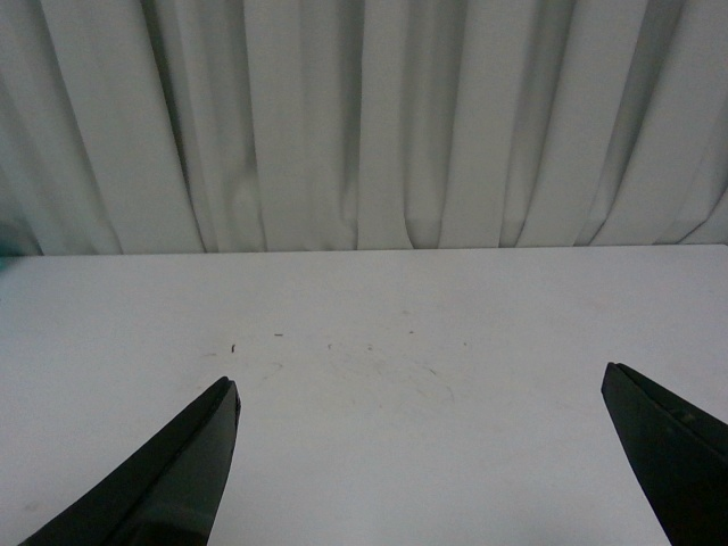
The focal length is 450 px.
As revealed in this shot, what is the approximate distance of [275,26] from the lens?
49.1 cm

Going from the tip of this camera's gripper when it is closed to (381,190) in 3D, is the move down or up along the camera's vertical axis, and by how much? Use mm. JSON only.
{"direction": "up", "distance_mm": 139}

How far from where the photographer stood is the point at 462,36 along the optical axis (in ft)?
1.724

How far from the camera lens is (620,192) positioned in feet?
2.051

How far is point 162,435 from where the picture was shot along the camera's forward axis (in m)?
0.080

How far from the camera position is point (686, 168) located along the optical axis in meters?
0.595

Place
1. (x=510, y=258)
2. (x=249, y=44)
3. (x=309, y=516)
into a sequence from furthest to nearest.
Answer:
(x=510, y=258)
(x=249, y=44)
(x=309, y=516)

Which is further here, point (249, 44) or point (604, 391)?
point (249, 44)

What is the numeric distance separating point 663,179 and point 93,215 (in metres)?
0.789

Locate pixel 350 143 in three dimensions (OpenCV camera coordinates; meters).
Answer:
(-0.018, -0.174, 0.585)

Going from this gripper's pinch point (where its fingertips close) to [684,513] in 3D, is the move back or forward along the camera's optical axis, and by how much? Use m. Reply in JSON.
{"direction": "back", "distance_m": 0.023}

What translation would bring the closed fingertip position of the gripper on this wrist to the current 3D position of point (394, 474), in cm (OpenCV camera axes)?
(1.7, 14.2, 27.7)

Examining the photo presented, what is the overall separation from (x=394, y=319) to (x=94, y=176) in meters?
0.439

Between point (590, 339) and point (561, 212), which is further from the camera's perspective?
point (561, 212)

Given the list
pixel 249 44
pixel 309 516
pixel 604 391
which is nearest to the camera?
pixel 604 391

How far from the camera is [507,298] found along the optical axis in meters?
0.618

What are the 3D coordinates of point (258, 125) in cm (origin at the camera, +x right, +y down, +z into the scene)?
(-13.0, -18.8, 55.5)

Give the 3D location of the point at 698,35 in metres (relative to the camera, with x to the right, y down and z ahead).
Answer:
(0.377, -0.274, 0.507)

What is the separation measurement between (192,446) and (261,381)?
0.405 m

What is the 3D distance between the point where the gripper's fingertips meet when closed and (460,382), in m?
0.389

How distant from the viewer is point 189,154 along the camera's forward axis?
0.596 m

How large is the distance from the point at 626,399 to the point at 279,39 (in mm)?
522

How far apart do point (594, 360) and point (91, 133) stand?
25.69 inches

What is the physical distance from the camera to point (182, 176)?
606 millimetres

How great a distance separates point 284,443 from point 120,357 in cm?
23.6

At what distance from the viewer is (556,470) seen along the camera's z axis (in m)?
0.379
